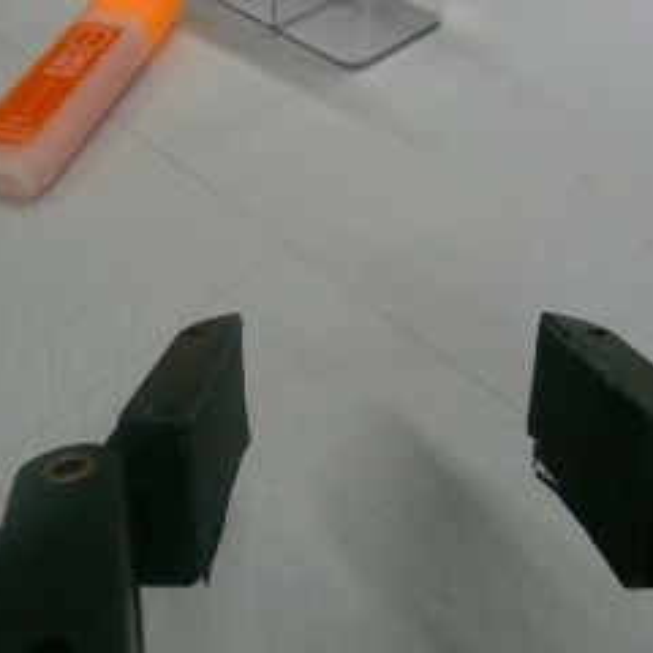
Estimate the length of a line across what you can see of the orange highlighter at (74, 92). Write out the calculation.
True span ≈ 2.6 cm
Edge pixels: (40, 60), (102, 117)
Span in the image = √((102 - 40)² + (117 - 60)²) = 84 px
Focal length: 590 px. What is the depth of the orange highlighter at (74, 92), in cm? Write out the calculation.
Depth = focal length · true span / span in the image = 590 · 2.6 / 84 = 18.3 cm
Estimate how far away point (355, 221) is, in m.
0.17
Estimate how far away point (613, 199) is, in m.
0.18
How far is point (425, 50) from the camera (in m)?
0.23
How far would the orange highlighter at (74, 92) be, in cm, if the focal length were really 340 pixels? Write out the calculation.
Depth = focal length · true span / span in the image = 340 · 2.6 / 84 = 10.5 cm
